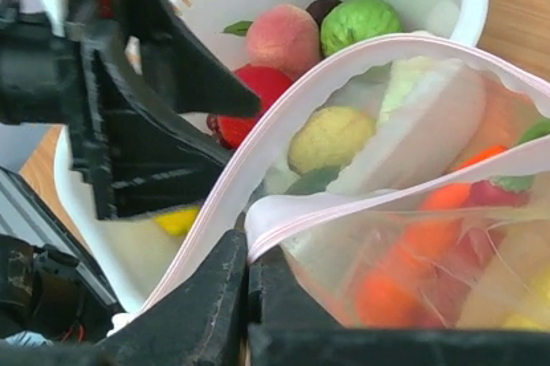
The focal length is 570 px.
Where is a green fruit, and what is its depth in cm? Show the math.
Pixel: (363, 17)
Endpoints: (321, 33), (393, 9)
Span in pixels = √((393 - 321)² + (33 - 9)²) = 76 px
Actual span ≈ 6.6 cm
Depth = focal length · actual span / span in pixels = 570 · 6.6 / 76 = 49.5 cm
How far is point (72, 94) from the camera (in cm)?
26.1
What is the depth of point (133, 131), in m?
0.27
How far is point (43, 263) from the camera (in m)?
0.58
